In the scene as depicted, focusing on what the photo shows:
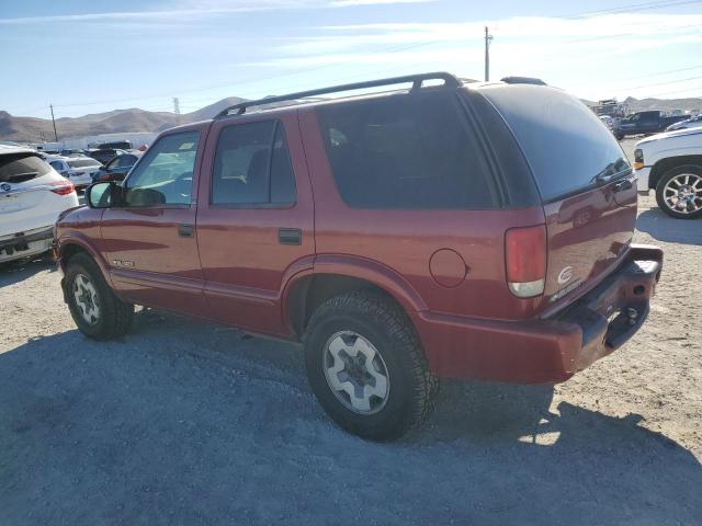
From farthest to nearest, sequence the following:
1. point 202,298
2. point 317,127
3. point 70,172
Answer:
point 70,172 > point 202,298 > point 317,127

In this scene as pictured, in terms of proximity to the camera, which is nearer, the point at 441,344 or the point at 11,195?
the point at 441,344

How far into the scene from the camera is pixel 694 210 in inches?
313

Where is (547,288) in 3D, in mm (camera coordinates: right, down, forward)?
(921, 121, 2518)

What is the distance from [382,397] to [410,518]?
67 centimetres

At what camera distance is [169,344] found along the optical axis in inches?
188

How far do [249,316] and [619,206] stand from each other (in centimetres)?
241

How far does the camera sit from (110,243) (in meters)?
4.59

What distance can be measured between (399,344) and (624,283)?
145 centimetres

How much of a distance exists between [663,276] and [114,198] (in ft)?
17.4

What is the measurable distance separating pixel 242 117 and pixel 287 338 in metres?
1.48

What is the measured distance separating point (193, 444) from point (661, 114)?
4363 centimetres

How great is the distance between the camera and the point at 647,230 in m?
7.53

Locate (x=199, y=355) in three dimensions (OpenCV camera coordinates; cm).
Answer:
(-126, 77, 448)

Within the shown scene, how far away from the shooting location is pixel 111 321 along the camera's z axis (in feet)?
16.0

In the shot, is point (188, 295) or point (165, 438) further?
point (188, 295)

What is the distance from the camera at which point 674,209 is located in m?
8.13

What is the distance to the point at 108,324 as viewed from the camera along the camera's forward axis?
4.86m

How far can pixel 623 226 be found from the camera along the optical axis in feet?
10.8

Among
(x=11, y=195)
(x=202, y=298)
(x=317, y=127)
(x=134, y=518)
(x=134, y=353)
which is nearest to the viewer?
(x=134, y=518)

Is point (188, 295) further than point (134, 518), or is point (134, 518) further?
point (188, 295)

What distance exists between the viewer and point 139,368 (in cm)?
433

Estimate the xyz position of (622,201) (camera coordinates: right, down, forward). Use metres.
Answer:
(1.63, -0.37, 3.22)
